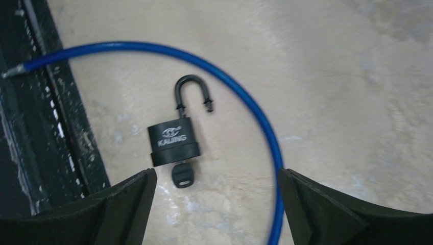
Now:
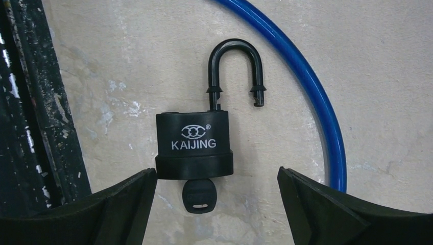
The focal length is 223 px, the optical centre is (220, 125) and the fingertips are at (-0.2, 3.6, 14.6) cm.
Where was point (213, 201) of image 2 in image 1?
[192, 177]
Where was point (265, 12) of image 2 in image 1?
[201, 56]
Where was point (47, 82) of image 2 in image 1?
[79, 126]
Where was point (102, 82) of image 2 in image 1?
[113, 117]
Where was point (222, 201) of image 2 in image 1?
[202, 181]
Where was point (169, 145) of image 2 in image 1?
[157, 144]
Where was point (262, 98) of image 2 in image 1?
[211, 106]
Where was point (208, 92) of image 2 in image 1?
[177, 108]
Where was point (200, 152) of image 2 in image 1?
[177, 144]
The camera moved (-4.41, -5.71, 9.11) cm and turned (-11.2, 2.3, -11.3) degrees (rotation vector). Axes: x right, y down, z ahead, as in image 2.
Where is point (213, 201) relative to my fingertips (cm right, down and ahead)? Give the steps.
In image 1: (192, 177)
Lens distortion: small
Without the rotation = (192, 177) rotated by (11.2, -2.3, 11.3) degrees = (178, 126)
Shift in y = 126 - 201 = -75 px
Pixels from centre = 126 - 125 = 1 px
Depth = (focal length × move down - pixels from centre × move ahead) / shift = (223 × (-5.71) - 1 × 9.11) / (-75) = (-1273.33 - 9.11) / (-75) = -1282.44 / (-75) = 17.1 cm
Right of the camera = (x - centre x) × depth / focal length = (213 - 220) × 17.1 / 223 = -0.5 cm
Down from the camera = (y - centre y) × depth / focal length = (201 - 125) × 17.1 / 223 = 5.8 cm
From the fingertips = (right, down, depth) - fingertips = (-0.5, 5.8, 17.1) - (-0.2, 3.6, 14.6) = (-0.3, 2.2, 2.5) cm
If I closed now, would that point be between the fingertips? no
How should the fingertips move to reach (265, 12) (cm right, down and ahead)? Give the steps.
In image 1: (201, 56)
Lens distortion: small
Without the rotation = (201, 56) rotated by (11.2, -2.3, 11.3) degrees = (210, 1)
Shift in x = 210 - 265 = -55 px
Pixels from centre = 210 - 220 = -10 px
Depth = (focal length × move right - pixels from centre × move ahead) / shift = (223 × (-4.41) - (-10) × 9.11) / (-55) = (-983.43 - (-91.1)) / (-55) = -892.33 / (-55) = 16.2 cm
Right of the camera = (x - centre x) × depth / focal length = (265 - 220) × 16.2 / 223 = 3.3 cm
Down from the camera = (y - centre y) × depth / focal length = (12 - 125) × 16.2 / 223 = -8.2 cm
From the fingertips = (right, down, depth) - fingertips = (3.3, -8.2, 16.2) - (-0.2, 3.6, 14.6) = (3.5, -11.8, 1.6) cm
If I closed now, would that point be between the fingertips? no
